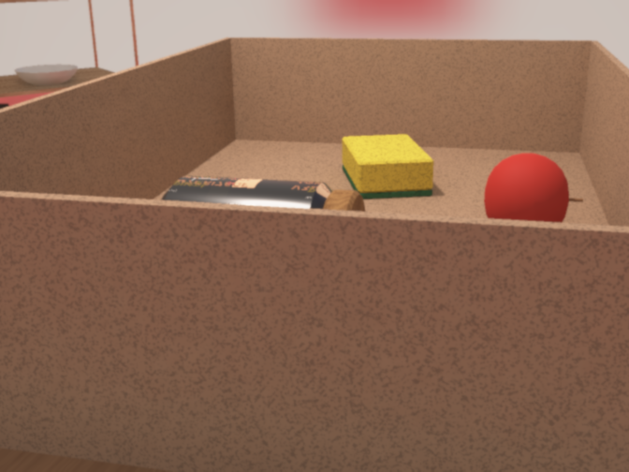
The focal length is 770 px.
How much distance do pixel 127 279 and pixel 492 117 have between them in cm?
61.2

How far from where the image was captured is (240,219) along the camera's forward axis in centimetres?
28.2

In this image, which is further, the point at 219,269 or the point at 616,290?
the point at 219,269

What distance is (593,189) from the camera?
698mm

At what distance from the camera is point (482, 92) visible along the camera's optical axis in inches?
32.52

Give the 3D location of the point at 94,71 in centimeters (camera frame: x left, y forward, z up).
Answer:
(59.7, 207.7, 44.4)

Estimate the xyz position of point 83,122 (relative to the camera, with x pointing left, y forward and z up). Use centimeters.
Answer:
(16.9, 56.2, 8.3)

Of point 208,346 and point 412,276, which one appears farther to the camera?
point 208,346

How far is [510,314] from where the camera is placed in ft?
0.890

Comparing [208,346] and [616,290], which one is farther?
[208,346]

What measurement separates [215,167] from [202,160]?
22 millimetres

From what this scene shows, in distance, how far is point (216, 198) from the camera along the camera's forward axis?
401 mm

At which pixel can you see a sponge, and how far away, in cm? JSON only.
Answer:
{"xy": [387, 167], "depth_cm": 67.0}

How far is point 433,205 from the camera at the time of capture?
0.660 metres

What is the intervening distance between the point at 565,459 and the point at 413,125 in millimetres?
605

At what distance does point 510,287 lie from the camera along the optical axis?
268 mm

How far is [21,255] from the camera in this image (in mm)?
309

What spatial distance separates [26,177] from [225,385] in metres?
0.259
